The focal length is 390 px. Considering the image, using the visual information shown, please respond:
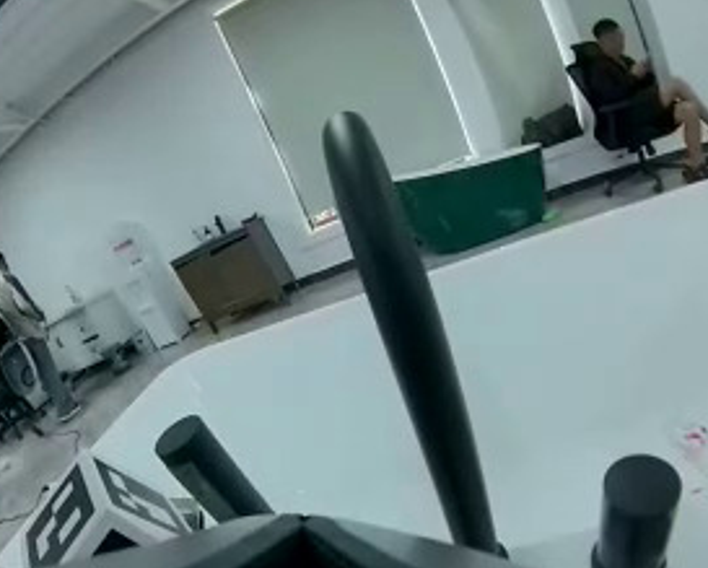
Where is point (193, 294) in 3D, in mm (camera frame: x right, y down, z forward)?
(-1349, 74, 3098)

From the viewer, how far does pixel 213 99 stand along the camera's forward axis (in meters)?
3.05

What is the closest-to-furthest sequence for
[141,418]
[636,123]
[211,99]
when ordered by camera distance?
1. [141,418]
2. [636,123]
3. [211,99]

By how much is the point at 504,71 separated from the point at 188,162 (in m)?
2.76

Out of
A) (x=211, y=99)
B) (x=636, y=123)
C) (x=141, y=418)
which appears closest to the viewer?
(x=141, y=418)

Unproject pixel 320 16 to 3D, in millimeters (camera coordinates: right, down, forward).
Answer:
(-220, -2193, 2894)

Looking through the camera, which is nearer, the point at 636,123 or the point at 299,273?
the point at 636,123

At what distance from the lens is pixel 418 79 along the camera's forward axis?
9.980ft

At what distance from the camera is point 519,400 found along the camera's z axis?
84.9cm

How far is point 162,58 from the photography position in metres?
2.92

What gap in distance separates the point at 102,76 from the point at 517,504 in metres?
4.17

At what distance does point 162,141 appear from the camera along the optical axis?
3.14 meters

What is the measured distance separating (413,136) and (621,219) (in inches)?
105.26

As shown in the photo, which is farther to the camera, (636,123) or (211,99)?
(211,99)

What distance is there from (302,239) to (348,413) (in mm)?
2672

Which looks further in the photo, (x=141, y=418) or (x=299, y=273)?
(x=299, y=273)

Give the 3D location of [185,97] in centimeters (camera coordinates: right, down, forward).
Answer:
(-140.9, -165.1, 303.4)

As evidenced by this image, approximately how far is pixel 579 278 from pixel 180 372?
957 mm

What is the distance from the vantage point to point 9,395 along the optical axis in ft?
8.71

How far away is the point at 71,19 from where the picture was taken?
2.25 m

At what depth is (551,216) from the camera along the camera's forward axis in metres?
2.65

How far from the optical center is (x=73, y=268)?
3528 mm

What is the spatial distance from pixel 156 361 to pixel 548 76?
162.60 inches
